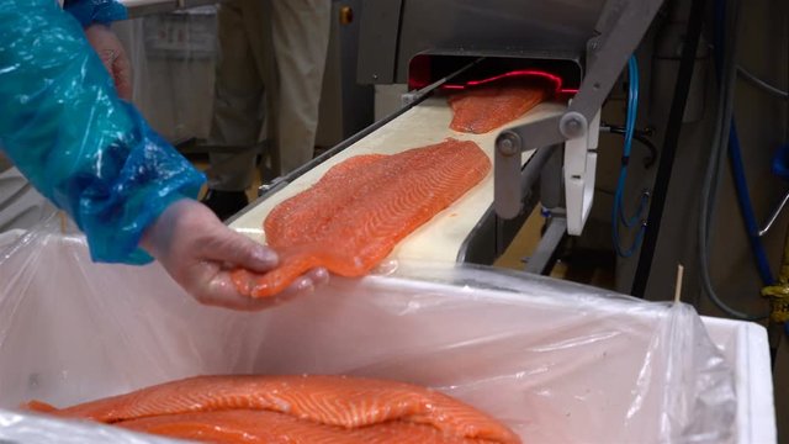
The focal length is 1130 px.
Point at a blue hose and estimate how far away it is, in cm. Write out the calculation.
Position in the image: (624, 172)
Opposite edges: (624, 255), (634, 56)
Size in pixels = √((634 - 624)² + (255 - 56)²) = 199 px
Physical size ≈ 35.9 cm
Depth = focal length · physical size / size in pixels = 1130 · 35.9 / 199 = 203.9 cm
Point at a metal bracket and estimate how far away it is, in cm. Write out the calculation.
Position in the image: (581, 176)
Opposite edges: (573, 234), (598, 111)
Size in pixels = √((598 - 573)² + (234 - 111)²) = 126 px
Physical size ≈ 16.3 cm
Depth = focal length · physical size / size in pixels = 1130 · 16.3 / 126 = 146.2 cm
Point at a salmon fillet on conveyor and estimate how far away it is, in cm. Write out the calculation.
Position in the image: (364, 211)
Opposite edges: (233, 280), (480, 149)
Size in pixels = √((480 - 233)² + (280 - 149)²) = 280 px
Physical size ≈ 37.2 cm
Depth = focal length · physical size / size in pixels = 1130 · 37.2 / 280 = 150.1 cm
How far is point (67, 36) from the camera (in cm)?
124.3
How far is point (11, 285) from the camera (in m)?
1.432
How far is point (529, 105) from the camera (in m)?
1.994
